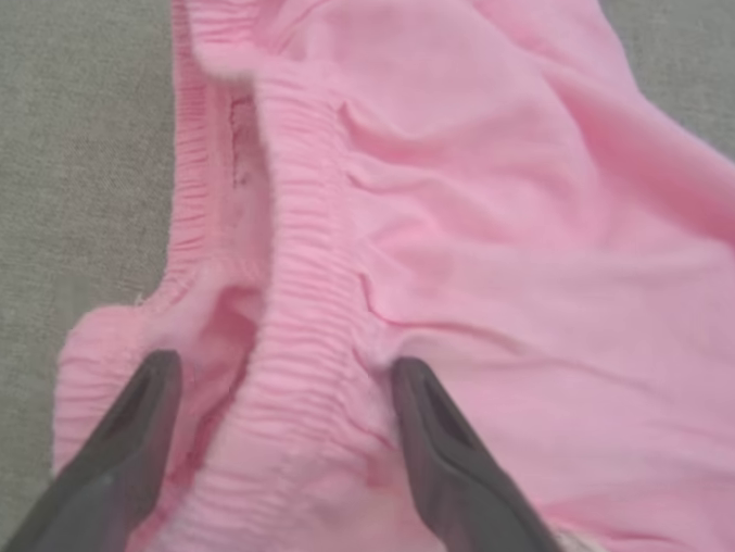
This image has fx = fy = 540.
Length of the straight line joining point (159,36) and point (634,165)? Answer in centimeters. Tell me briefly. The distance separating point (159,36) and point (634,165) is roughly 16.7 cm.
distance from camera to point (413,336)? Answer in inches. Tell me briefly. Along the camera's viewing axis, point (413,336) is 4.8 in out.
